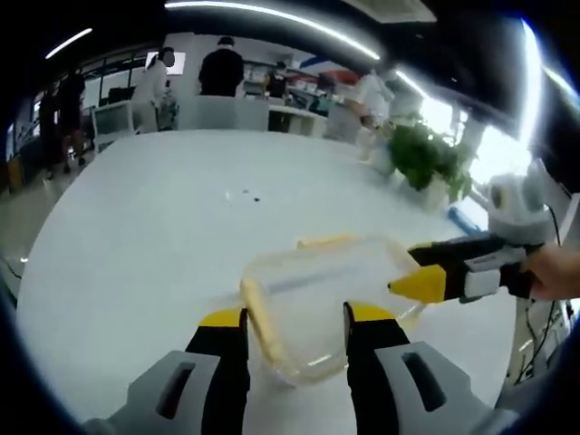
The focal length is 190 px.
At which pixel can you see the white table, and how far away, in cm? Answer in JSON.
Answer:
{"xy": [163, 236], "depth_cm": 22.5}

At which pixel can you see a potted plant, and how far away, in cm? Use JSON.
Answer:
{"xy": [426, 154], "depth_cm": 48.3}

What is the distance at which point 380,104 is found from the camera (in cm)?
113.6

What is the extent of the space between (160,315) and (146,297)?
30mm

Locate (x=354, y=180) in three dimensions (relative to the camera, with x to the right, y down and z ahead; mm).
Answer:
(180, -112, 564)

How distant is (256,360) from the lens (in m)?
0.132

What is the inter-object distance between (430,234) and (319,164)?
1.321 feet

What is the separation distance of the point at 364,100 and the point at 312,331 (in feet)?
4.678

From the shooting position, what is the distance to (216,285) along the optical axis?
192mm

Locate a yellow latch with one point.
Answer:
[256, 317]

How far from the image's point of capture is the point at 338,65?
13.283 ft

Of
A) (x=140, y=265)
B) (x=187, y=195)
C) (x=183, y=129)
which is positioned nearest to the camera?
(x=140, y=265)

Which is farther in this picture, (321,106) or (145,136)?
(321,106)

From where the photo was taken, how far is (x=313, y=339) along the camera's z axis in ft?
0.507

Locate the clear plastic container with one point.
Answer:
(317, 304)

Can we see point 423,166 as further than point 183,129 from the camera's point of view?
No

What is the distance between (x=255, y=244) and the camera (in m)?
0.260

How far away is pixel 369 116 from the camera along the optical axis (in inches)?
43.24

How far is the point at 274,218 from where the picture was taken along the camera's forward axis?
0.318 meters

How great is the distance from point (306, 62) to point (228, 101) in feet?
15.644

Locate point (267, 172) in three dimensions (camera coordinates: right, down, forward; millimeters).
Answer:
(-70, -111, 465)
